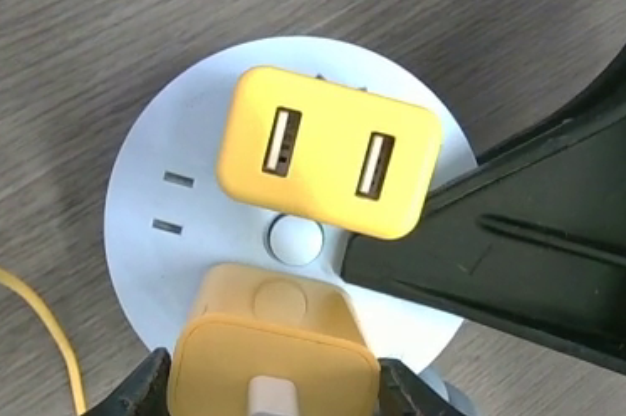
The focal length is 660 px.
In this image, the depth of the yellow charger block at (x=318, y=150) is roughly 0.12 metres.
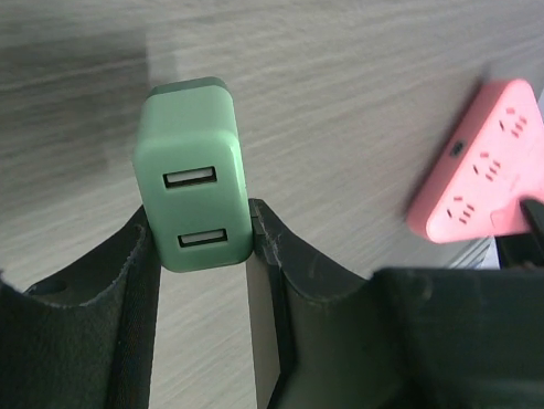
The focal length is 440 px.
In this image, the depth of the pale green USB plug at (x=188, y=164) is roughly 0.10 metres.
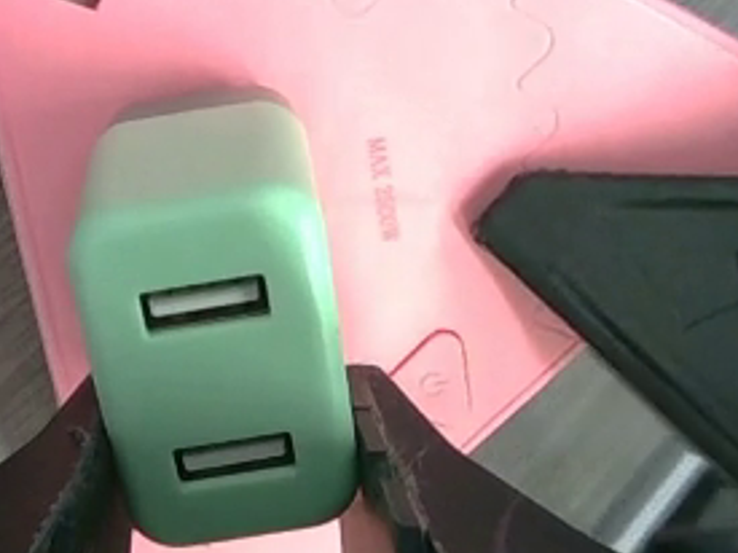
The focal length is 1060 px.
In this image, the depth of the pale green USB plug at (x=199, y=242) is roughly 0.10 metres.
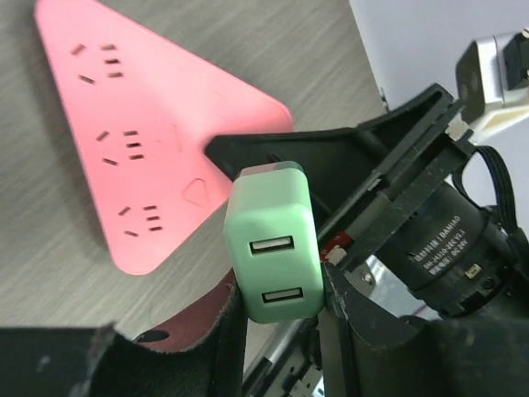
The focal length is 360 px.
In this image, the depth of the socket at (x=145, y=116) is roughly 0.19 metres.
